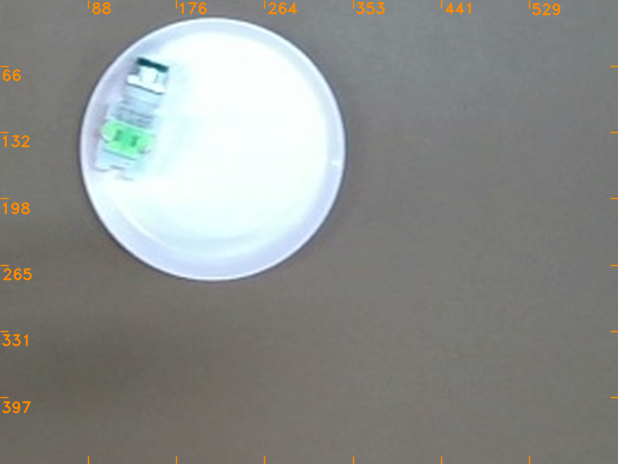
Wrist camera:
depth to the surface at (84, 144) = 0.59 meters
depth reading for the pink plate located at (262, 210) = 0.62 meters
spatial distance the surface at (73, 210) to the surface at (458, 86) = 0.29 meters
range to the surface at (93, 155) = 0.59 meters
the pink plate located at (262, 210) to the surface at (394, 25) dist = 0.16 meters
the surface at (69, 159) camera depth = 0.60 meters
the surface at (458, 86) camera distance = 0.62 meters
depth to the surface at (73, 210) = 0.61 meters
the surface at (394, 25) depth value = 0.61 meters
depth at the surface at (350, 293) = 0.64 meters
